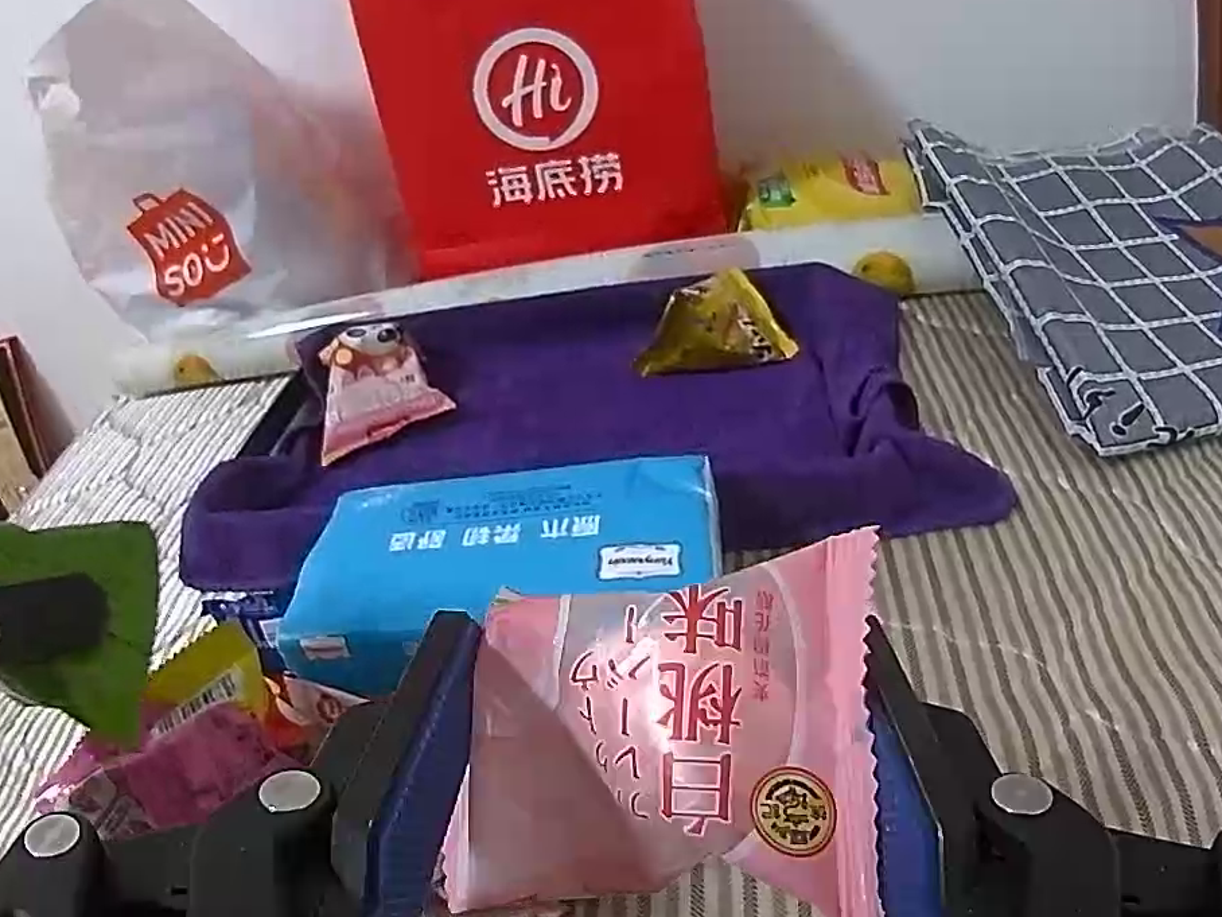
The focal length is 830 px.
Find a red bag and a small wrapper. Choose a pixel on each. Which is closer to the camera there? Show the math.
Red bag: pixel (538, 55), depth ≈ 49.3 cm
Small wrapper: pixel (717, 323), depth ≈ 44.0 cm
Comparison: 44.0 < 49.3
Answer: small wrapper
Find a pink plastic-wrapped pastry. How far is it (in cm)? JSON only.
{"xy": [650, 737], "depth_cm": 10.4}
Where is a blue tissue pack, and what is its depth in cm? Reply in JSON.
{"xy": [396, 554], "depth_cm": 28.2}
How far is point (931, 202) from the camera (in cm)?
55.2
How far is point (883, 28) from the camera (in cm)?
59.0
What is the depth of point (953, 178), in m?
0.473
